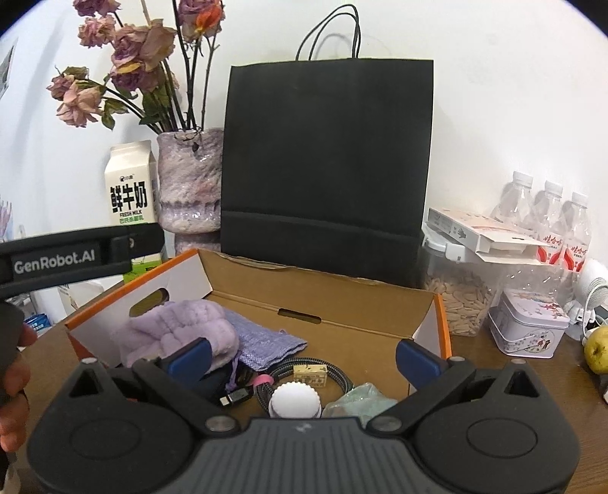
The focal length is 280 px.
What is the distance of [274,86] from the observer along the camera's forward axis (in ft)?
0.916

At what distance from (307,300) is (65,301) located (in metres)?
1.089

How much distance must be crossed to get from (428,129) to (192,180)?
29.4cm

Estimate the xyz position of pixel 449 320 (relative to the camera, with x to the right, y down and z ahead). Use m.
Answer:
(0.184, 0.060, 0.324)

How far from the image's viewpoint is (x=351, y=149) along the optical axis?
0.916ft

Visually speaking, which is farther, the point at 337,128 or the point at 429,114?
the point at 337,128

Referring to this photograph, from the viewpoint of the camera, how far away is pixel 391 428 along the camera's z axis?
5.4 cm

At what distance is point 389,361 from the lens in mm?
292

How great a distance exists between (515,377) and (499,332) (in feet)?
0.981

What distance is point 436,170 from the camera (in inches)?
14.13

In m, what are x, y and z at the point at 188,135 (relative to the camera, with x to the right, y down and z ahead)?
(-0.151, -0.178, 0.310)

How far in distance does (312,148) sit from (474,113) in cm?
25.3

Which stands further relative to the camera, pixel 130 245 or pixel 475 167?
pixel 475 167

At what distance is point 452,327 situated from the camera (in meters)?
0.327

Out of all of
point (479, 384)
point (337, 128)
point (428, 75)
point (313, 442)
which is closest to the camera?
point (313, 442)

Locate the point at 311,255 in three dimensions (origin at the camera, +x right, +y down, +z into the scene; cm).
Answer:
(0.7, -2.2, 34.0)

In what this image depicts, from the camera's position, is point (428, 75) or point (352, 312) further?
point (352, 312)

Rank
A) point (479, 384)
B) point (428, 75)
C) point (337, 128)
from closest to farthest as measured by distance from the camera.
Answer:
point (479, 384) < point (428, 75) < point (337, 128)

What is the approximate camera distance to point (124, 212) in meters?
0.344

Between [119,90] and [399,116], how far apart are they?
42.3cm

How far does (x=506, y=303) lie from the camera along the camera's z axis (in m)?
0.303

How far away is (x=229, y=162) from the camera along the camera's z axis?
331 mm

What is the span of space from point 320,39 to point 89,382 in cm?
47.3
